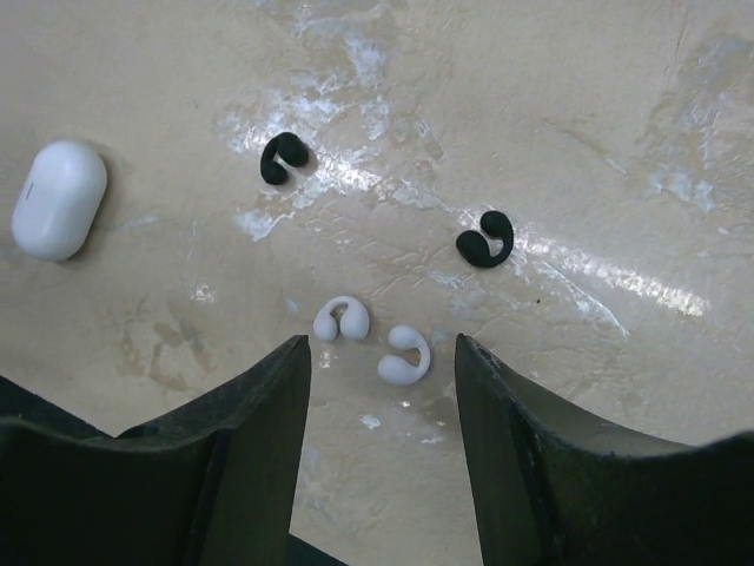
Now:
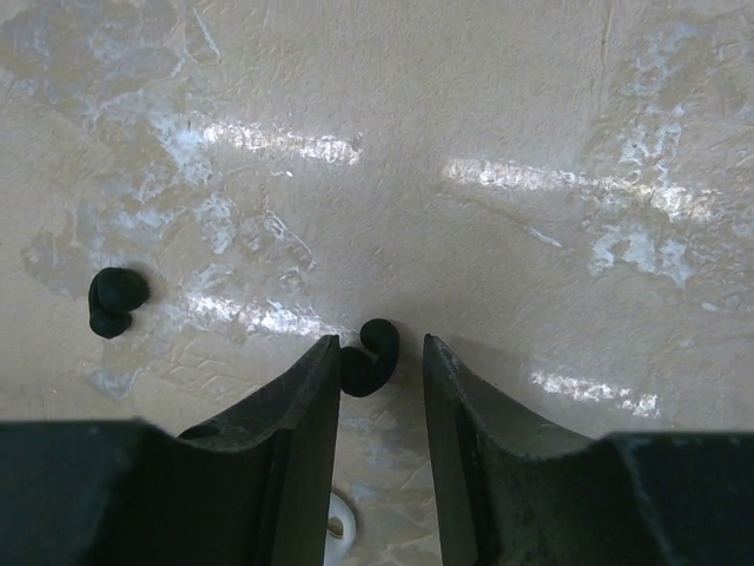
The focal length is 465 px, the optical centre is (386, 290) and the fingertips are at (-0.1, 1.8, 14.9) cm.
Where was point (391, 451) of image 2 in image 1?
[470, 305]
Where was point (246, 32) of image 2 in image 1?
out of view
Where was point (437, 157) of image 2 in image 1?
[550, 99]
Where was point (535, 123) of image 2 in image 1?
[623, 88]
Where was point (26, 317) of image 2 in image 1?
[200, 164]
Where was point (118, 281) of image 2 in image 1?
[295, 142]
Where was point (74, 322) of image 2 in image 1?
[239, 173]
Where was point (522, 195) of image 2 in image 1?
[605, 134]
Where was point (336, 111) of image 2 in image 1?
[484, 56]
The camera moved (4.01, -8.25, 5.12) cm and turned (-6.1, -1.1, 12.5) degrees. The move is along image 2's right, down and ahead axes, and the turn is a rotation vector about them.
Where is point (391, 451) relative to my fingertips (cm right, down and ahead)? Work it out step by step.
Same point in image 1: (470, 305)
Lens distortion: small
With the camera's turn undone = (470, 305) rotated by (6.1, 1.1, -12.5) degrees = (475, 236)
Shift in y = 236 - 451 = -215 px
Pixels from centre = 236 - 290 = -54 px
Depth = (focal length · move down - pixels from centre · move ahead) / shift = (465 · (-8.25) - (-54) · 5.12) / (-215) = (-3836.25 - (-276.48)) / (-215) = -3559.77 / (-215) = 16.6 cm
Right of the camera = (x - centre x) · depth / focal length = (391 - 386) · 16.6 / 465 = 0.2 cm
Down from the camera = (y - centre y) · depth / focal length = (451 - 290) · 16.6 / 465 = 5.7 cm
From the fingertips = (right, down, depth) - fingertips = (0.2, 5.7, 16.6) - (-0.1, 1.8, 14.9) = (0.3, 3.9, 1.7) cm
Would the fingertips close on that exact spot? no
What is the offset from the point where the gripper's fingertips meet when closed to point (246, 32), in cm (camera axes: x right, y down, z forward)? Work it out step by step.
Same point in image 1: out of view, so can't triangulate
Depth ≈ 15.8 cm
Right of the camera = (x - centre x) · depth / focal length = (246 - 386) · 15.8 / 465 = -4.8 cm
Down from the camera = (y - centre y) · depth / focal length = (32 - 290) · 15.8 / 465 = -8.8 cm
From the fingertips = (right, down, depth) - fingertips = (-4.8, -8.8, 15.8) - (-0.1, 1.8, 14.9) = (-4.7, -10.6, 0.9) cm
Would the fingertips close on that exact spot? no
